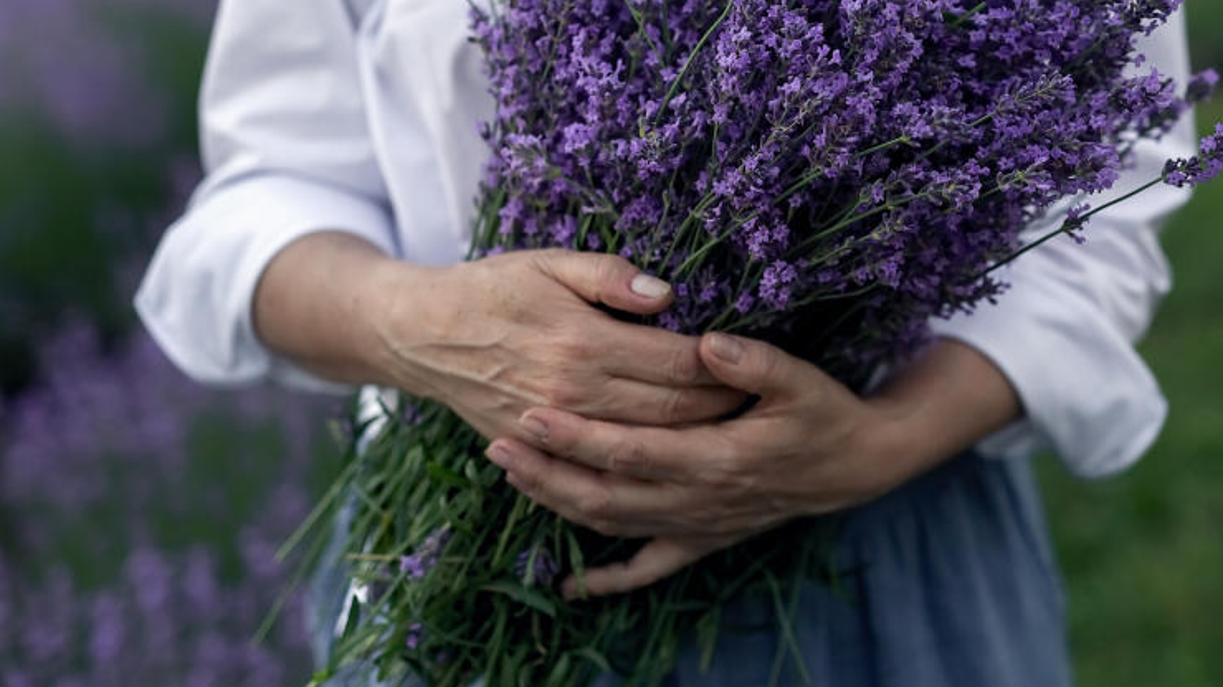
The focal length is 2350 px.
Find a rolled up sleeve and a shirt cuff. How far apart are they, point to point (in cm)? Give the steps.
Rolled up sleeve: at (275, 98), depth ≈ 115.4 cm
Shirt cuff: at (233, 270), depth ≈ 113.9 cm
Gap in the image plane ≈ 8.6 cm
Depth gap = 115.4 - 113.9 = 1.5 cm
Distance = sqrt(gap in the image plane^2 + depth gap^2) = sqrt(8.6^2 + 1.5^2) = 8.7 cm
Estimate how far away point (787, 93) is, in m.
0.926
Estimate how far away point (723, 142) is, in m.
0.957
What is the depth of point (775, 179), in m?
0.955
